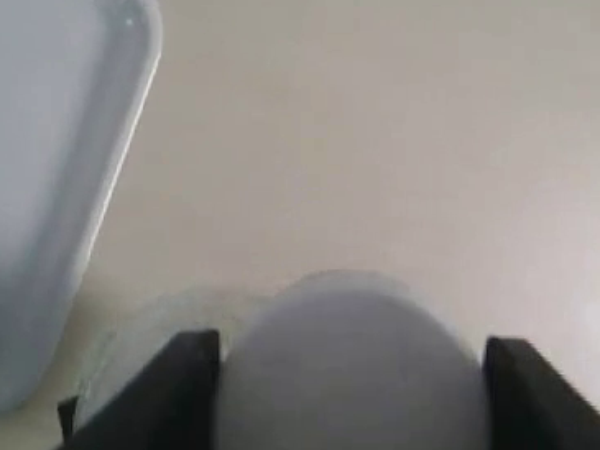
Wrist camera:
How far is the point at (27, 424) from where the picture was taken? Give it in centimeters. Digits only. 35.6
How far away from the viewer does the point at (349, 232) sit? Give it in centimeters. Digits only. 41.0
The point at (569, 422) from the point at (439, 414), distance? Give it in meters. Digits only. 0.018
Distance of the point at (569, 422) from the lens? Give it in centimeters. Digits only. 8.9
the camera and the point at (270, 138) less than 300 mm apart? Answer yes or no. no
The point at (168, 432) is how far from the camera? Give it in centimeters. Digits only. 9.2
